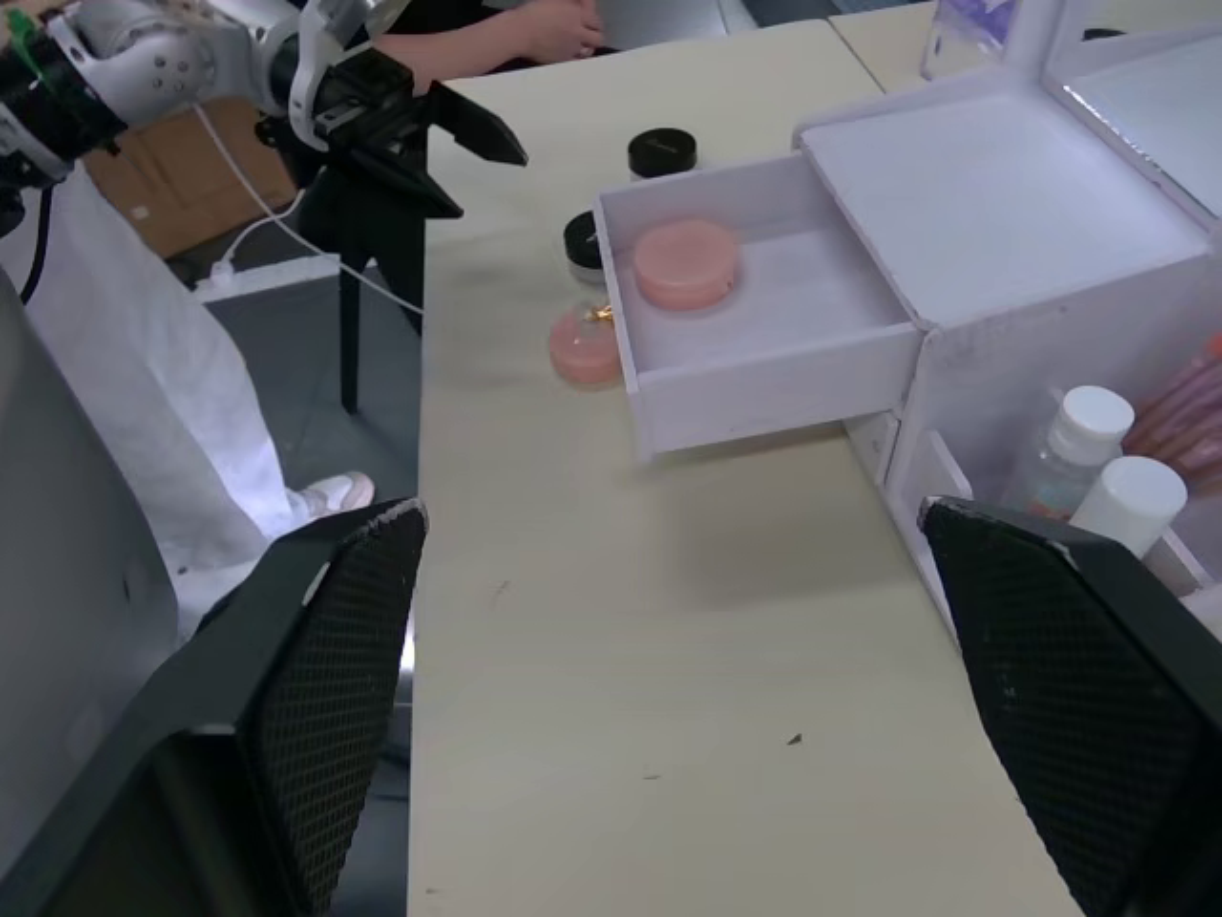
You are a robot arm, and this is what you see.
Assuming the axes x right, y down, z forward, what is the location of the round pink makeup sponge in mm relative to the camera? (37, -95, 375)
